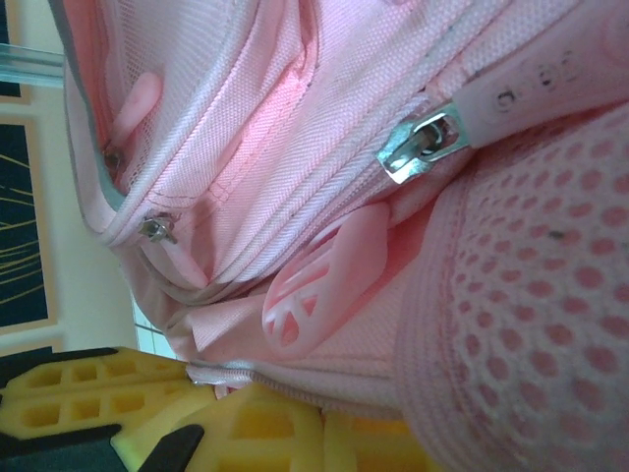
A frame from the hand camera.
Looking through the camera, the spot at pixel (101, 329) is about 0.626 meters away.
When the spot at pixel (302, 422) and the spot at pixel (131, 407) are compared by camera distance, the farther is the spot at pixel (131, 407).
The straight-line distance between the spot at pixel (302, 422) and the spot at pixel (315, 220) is 0.048 meters.
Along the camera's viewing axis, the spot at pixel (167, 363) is 0.153 meters out.
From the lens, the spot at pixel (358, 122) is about 0.079 meters away.
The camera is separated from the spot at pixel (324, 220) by 0.095 meters.
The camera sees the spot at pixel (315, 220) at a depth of 0.097 meters.
